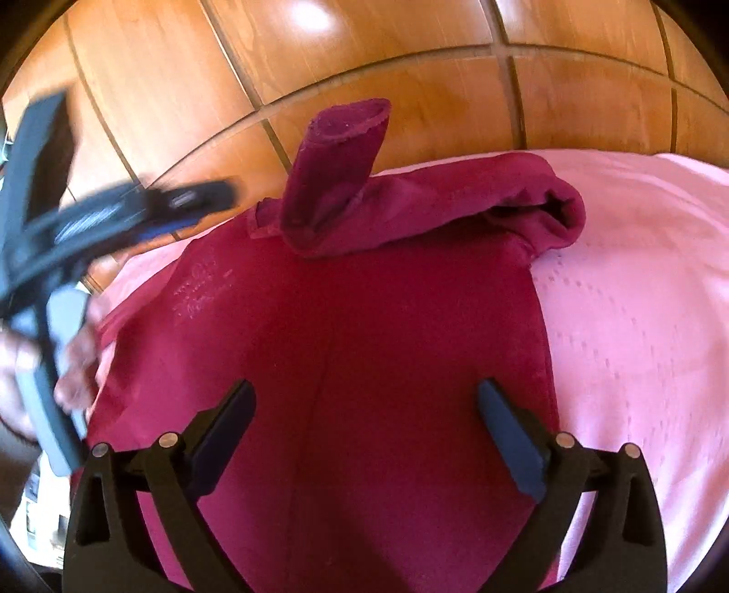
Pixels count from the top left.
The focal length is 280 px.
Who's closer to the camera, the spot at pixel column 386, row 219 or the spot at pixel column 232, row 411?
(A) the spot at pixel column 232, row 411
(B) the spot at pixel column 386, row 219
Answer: A
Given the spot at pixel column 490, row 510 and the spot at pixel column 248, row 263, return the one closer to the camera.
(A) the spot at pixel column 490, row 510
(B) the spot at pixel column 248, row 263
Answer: A
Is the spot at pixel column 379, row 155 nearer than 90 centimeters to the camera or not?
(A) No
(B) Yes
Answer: B
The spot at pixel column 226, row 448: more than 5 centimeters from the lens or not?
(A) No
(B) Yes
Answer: B
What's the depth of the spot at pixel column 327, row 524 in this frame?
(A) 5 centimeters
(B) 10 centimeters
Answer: B
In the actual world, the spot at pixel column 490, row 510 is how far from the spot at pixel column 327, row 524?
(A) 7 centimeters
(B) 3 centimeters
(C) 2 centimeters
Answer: A
